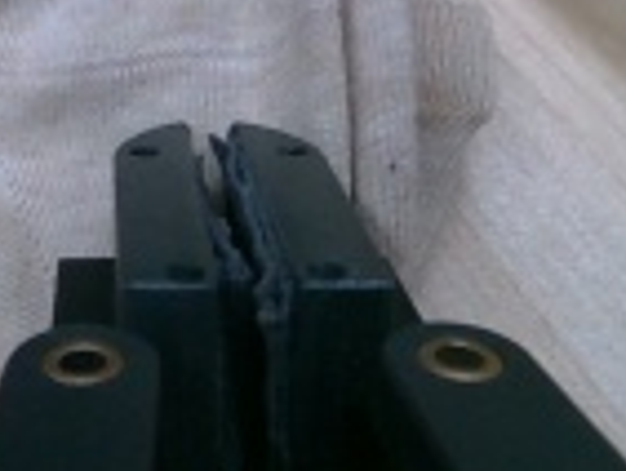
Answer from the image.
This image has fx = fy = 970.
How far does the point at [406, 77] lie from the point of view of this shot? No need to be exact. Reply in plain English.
Depth: 4in.
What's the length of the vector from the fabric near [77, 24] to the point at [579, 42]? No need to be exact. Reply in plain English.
Best guess: 3in.
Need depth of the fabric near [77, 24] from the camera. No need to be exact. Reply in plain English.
4in from the camera.
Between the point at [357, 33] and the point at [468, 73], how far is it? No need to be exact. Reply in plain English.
That's roughly 1in.
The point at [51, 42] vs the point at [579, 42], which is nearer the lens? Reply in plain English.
Looks like the point at [51, 42].
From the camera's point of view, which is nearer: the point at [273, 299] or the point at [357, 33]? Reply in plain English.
the point at [273, 299]
